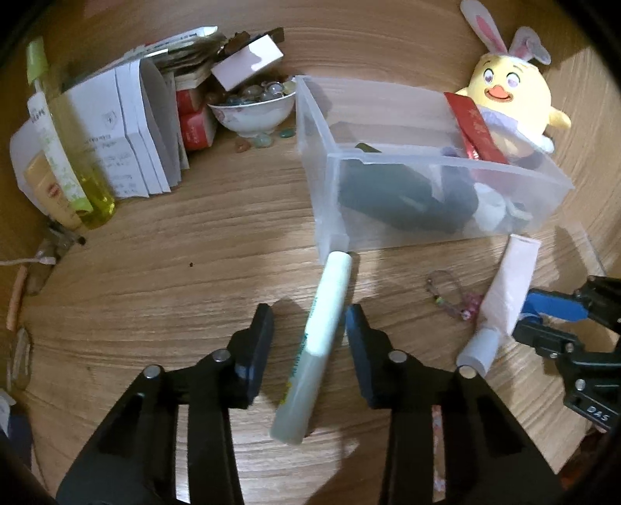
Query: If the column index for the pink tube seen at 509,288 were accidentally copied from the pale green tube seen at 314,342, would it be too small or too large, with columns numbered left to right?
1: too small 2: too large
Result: 1
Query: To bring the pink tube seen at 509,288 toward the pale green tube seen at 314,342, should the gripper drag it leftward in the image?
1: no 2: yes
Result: 2
